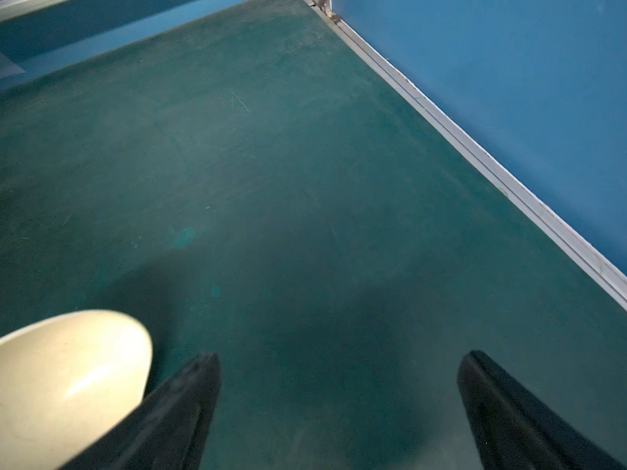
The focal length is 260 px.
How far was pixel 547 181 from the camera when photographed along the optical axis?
0.757 ft

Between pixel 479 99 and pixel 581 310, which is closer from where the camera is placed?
pixel 581 310

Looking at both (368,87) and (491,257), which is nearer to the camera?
(491,257)

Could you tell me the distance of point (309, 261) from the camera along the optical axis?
0.207 m

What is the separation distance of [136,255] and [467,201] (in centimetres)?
27.9

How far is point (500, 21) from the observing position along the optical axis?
21.4 centimetres

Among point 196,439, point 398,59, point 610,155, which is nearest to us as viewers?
point 196,439

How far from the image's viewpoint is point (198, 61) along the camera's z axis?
0.343 m

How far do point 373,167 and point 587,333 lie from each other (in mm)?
188

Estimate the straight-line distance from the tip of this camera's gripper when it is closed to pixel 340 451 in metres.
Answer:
0.090

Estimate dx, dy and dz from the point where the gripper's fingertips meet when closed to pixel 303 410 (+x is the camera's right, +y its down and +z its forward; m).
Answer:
(-0.013, 0.053, 0.069)

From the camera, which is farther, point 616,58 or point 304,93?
point 304,93

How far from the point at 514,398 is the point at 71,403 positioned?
219 millimetres

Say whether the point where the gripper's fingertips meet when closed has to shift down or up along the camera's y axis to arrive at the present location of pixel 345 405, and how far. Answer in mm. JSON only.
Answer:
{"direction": "down", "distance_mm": 50}

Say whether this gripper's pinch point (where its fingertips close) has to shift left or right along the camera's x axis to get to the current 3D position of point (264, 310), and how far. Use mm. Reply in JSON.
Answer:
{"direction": "left", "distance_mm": 43}

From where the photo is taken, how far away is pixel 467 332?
171mm

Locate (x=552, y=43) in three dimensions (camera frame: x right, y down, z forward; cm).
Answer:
(18.5, -13.8, 18.5)

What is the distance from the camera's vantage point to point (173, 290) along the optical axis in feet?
0.695

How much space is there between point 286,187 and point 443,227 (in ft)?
0.453

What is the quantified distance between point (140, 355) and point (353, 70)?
1.054ft

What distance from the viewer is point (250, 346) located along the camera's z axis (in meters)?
0.187

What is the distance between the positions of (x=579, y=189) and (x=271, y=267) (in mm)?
268

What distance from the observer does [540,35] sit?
0.623 ft

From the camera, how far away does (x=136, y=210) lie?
250mm

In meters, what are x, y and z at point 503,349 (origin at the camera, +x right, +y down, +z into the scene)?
(0.123, 0.069, 0.164)

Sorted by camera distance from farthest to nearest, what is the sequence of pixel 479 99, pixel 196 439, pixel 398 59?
pixel 398 59 → pixel 479 99 → pixel 196 439

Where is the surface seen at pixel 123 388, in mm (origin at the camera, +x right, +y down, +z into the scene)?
(-112, 85, 170)
